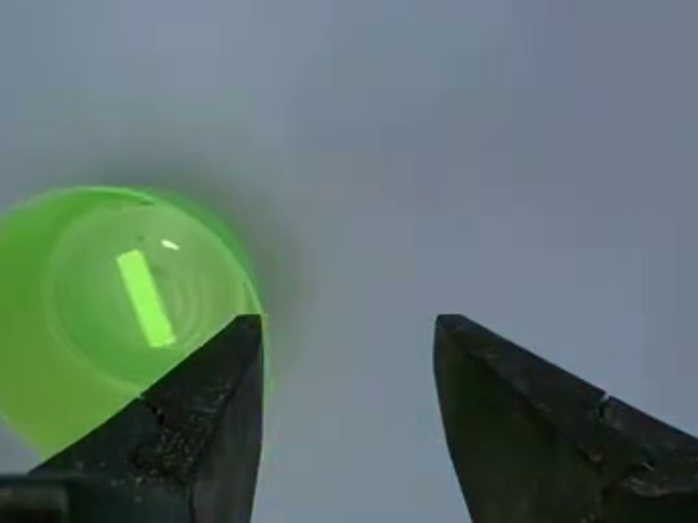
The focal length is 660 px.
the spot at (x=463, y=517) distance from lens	32 cm.
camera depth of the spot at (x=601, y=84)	26 cm.
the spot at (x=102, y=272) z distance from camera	28 cm.
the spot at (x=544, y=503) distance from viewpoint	7 cm.
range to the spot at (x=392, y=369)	30 cm.
